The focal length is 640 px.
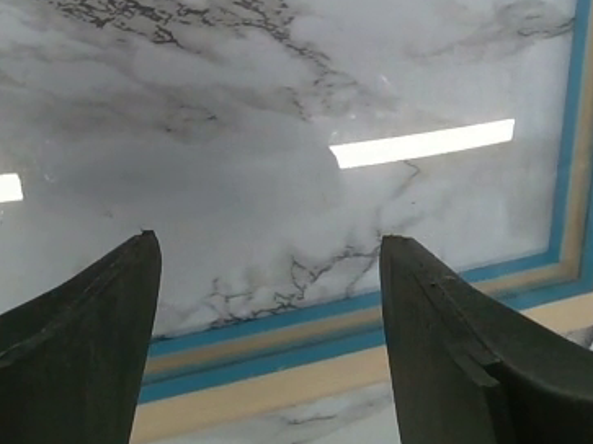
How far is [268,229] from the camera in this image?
0.19 m

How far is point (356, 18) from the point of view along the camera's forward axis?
0.560 feet

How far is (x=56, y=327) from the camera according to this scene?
9.2 cm

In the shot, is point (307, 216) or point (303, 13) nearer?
point (303, 13)

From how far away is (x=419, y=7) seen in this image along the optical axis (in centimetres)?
17.4

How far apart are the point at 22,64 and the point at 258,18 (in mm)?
60

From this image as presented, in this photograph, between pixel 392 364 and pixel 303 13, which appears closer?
pixel 392 364

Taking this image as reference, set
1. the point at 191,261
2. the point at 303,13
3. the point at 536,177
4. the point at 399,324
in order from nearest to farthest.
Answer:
1. the point at 399,324
2. the point at 303,13
3. the point at 191,261
4. the point at 536,177

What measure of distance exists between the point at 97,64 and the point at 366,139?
3.08 inches

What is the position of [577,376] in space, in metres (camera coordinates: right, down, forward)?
(0.031, 0.017, 0.071)

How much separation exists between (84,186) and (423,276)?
0.10 meters

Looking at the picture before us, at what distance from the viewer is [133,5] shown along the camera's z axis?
0.503 feet

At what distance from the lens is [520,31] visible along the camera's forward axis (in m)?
0.19

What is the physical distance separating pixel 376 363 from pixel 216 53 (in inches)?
4.12

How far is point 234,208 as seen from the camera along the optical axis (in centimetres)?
18.6

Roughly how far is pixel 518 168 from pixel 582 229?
30 mm

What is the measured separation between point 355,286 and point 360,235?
0.73 inches

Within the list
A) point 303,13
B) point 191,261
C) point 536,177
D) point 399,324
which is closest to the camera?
point 399,324

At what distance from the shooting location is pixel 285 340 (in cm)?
20.7

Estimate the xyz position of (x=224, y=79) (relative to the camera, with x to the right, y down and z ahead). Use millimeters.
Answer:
(-19, -38, 168)

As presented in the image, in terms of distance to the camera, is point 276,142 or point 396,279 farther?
point 276,142

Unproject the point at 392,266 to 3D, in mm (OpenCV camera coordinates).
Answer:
(20, 9, 135)

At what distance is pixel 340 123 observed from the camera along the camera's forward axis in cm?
18.3
